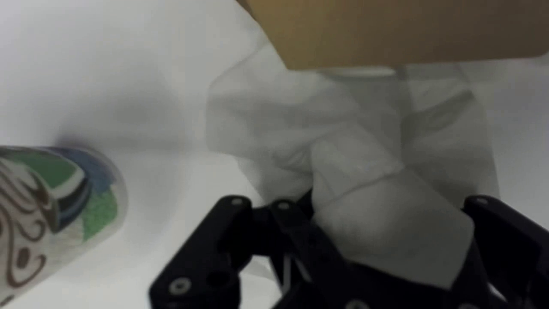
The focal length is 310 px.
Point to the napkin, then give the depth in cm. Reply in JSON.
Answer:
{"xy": [356, 159], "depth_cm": 13.0}

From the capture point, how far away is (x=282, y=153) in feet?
0.503

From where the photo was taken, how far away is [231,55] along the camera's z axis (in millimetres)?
168

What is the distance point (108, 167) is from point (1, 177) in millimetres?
64

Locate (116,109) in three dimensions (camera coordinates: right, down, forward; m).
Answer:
(-0.095, -0.028, 0.187)

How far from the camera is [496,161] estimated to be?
144 mm

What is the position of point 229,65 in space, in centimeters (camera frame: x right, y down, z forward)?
(-2.6, -4.8, 16.9)

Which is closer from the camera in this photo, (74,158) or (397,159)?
(397,159)

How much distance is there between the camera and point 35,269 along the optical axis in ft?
0.405

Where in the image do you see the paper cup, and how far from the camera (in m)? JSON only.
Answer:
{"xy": [53, 214], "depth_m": 0.131}

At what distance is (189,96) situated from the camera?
0.577 feet

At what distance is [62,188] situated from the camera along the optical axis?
14.0cm

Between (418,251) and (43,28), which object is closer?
(418,251)

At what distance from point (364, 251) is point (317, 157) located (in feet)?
0.163

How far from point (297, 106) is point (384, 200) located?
6.0 cm

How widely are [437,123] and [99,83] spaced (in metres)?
0.187

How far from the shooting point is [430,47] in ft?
0.368

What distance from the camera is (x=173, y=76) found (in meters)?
0.177

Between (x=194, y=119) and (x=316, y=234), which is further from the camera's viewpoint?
(x=194, y=119)
